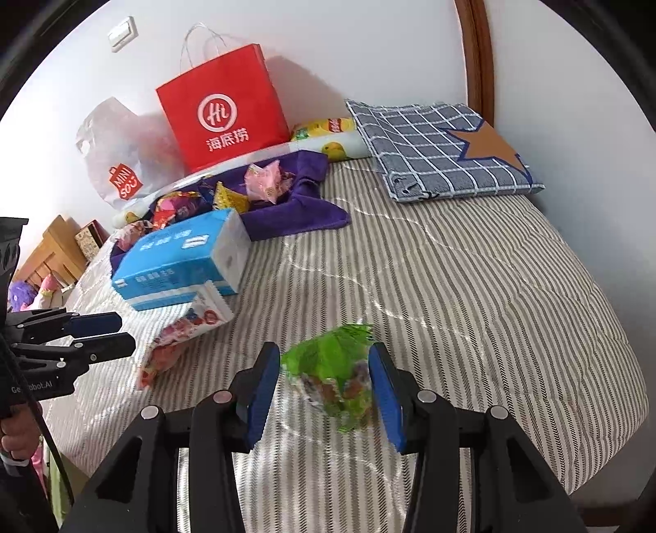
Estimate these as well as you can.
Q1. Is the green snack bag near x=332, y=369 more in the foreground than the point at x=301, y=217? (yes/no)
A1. yes

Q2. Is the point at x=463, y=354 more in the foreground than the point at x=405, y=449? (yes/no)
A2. no

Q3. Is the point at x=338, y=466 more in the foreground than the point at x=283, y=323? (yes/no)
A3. yes

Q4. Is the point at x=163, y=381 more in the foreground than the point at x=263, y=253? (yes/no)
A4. yes

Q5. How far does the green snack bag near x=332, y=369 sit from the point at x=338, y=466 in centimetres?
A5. Straight line: 6.9 cm.

